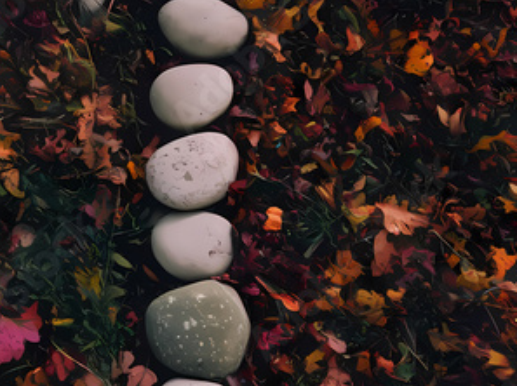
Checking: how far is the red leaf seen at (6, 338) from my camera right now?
94.5 cm

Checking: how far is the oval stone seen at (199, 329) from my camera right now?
94.8 cm

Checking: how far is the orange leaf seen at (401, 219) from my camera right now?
96.5 cm

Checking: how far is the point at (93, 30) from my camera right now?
101.9 cm

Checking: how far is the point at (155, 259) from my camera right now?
101.8 cm

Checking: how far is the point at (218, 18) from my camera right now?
99.0 cm

